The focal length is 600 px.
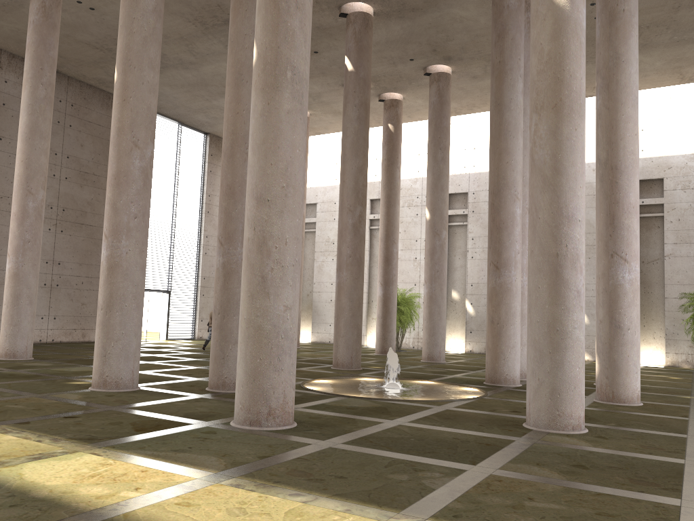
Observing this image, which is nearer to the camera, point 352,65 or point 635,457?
point 635,457

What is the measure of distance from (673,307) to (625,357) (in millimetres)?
13731

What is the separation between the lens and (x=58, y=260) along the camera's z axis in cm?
2336

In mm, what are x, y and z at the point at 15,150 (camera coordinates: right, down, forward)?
(-12081, -4019, 21931)

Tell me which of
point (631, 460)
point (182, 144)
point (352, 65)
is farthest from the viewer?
point (182, 144)

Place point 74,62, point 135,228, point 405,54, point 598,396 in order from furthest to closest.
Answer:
1. point 74,62
2. point 405,54
3. point 598,396
4. point 135,228

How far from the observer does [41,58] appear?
1646 centimetres

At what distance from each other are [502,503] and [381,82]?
20316 mm

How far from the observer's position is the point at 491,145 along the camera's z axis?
1473cm

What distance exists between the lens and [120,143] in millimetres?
11010

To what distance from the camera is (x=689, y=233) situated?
75.8ft

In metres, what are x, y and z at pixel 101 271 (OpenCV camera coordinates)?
(-4.47, 0.19, 10.94)

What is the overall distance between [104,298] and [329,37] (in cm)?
1251

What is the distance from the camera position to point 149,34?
11.3 meters

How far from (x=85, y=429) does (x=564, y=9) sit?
342 inches

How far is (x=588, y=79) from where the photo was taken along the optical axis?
22.2m

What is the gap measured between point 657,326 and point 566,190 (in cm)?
1784

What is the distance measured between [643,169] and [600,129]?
1379 centimetres

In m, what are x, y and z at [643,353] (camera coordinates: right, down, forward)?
(11.68, 3.64, 23.68)

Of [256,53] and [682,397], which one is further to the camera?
[682,397]

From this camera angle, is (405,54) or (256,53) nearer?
(256,53)

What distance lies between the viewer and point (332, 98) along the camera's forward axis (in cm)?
2512

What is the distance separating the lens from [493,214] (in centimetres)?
1449
